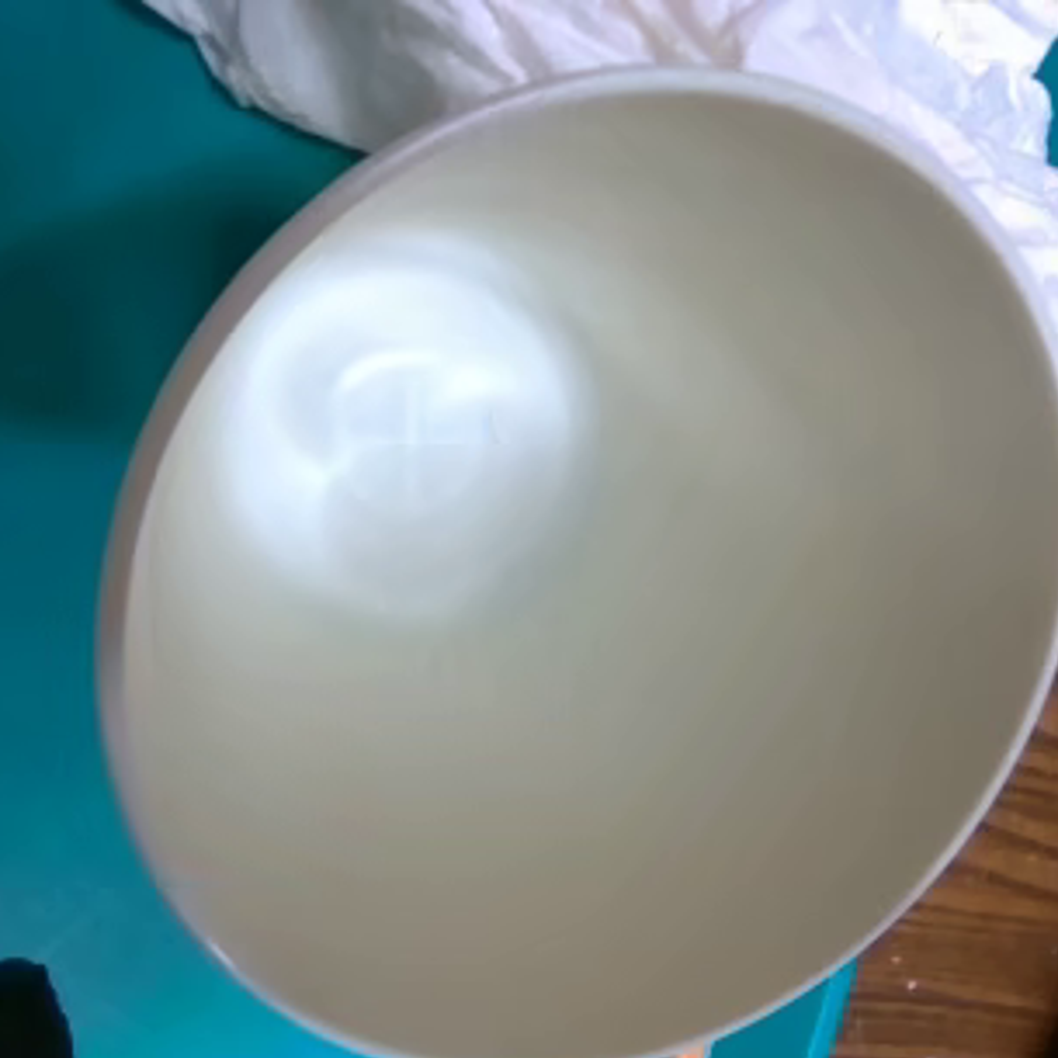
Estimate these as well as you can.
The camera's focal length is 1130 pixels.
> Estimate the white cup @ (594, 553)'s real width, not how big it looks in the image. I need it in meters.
0.07 m
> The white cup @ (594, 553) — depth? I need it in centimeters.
13 cm
